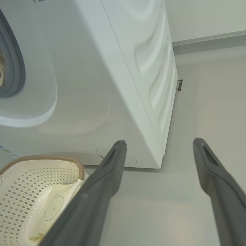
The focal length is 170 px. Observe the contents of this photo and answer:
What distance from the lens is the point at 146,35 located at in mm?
359

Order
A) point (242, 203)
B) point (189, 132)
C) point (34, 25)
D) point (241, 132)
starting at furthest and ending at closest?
1. point (189, 132)
2. point (241, 132)
3. point (34, 25)
4. point (242, 203)

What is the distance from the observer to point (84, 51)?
0.227 metres

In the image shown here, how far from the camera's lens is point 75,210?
0.071 meters

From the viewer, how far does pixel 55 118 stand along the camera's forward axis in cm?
38.3

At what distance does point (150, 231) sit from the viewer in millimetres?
380

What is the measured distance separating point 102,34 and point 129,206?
0.394 metres

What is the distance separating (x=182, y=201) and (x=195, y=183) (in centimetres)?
5.7

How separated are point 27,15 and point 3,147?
534 millimetres

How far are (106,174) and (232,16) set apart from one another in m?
0.851

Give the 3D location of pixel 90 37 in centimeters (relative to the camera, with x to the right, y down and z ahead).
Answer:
(-3.7, -10.1, 21.2)

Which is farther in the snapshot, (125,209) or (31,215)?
(31,215)

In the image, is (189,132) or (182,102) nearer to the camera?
(189,132)

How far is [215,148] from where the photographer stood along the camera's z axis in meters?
0.439

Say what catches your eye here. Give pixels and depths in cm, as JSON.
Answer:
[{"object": "washing machine", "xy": [136, 68], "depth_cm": 31.8}]

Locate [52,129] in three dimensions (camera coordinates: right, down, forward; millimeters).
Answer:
(-155, 15, 423)

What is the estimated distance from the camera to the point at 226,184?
0.072 m

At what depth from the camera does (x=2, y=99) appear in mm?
428
